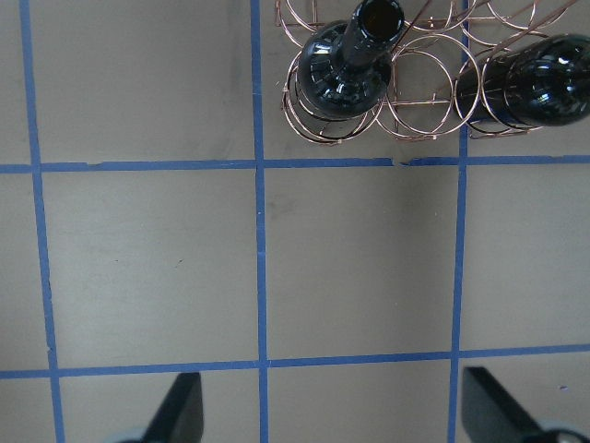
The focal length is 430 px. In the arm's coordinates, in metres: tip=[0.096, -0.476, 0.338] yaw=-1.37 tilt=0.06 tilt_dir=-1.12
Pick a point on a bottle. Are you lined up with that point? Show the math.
Bottle: at (345, 60)
Where the gripper would land: (290, 249)
Error right in the image ≈ 0.029 m
Error up in the image ≈ 0.153 m
Image right, in the arm's axes = (cos(yaw), sin(yaw)) = (cos(-1.37), sin(-1.37)) = (0.199, -0.980)
Image up, in the arm's axes = (-sin(yaw), cos(yaw)) = (0.980, 0.199)
Move = error right × image right + error up × image up = 0.029 × (0.199, -0.980) + 0.153 × (0.980, 0.199) = (0.156, 0.002) m
Target = tip + move = (0.096, -0.476) + (0.156, 0.002) = (0.252, -0.474) m
Distance to move = √(0.156² + 0.002²) = 0.156 m
Lined up (within 0.02 m)? 0.156 ≥ 0.02, so no
